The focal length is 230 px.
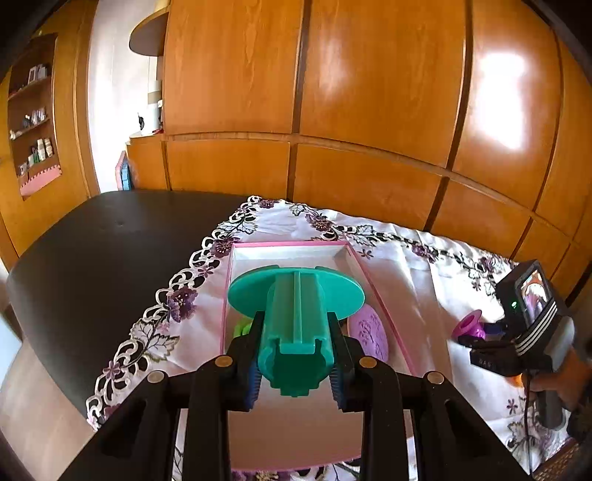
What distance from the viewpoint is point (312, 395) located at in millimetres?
196

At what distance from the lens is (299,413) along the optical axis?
18.1 centimetres

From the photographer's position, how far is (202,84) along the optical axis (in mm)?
405

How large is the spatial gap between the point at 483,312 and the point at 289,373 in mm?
419

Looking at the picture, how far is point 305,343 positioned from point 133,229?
504 mm

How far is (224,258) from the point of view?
13.92 inches

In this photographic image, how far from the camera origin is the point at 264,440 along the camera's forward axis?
0.156m

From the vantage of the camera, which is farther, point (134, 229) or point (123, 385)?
point (134, 229)

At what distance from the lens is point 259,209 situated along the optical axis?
0.488 m

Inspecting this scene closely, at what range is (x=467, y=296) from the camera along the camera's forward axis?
33.2 centimetres

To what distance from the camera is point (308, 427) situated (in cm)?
17.0

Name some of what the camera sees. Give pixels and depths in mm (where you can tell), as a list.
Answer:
- dark table [93,251]
- purple embossed disc [370,335]: 211 mm
- pink-rimmed box [355,255]: 339 mm
- embroidered cloth [426,281]: 350 mm

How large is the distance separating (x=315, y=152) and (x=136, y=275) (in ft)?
1.461

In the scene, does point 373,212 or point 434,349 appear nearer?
point 434,349

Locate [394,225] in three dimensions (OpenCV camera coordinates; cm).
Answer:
(23.3, -7.7, 49.2)

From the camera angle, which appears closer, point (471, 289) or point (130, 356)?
point (130, 356)

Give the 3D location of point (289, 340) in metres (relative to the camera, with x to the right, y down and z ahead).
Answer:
(-0.002, 0.030, 0.080)

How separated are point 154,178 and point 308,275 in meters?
0.712
